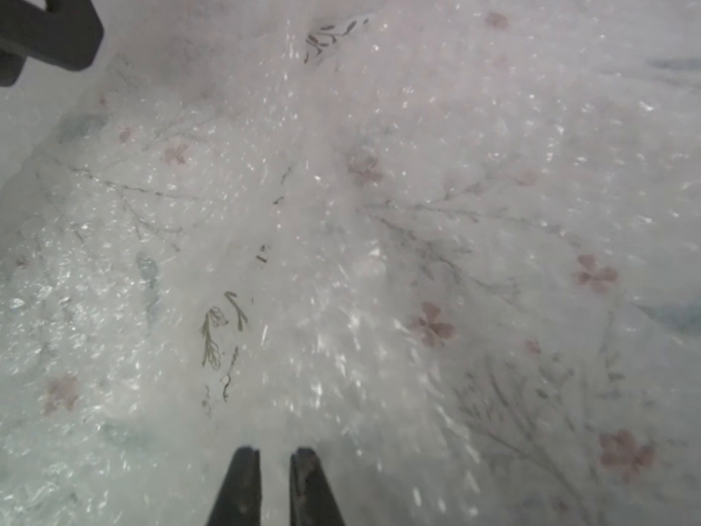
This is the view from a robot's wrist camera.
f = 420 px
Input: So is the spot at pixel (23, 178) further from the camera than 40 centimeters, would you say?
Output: no
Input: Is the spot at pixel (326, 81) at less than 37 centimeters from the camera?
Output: yes
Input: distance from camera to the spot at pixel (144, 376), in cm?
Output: 14.3
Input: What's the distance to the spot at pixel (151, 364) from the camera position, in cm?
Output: 14.5
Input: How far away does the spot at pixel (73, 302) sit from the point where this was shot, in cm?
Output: 15.5
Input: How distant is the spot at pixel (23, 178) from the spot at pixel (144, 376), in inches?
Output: 4.8
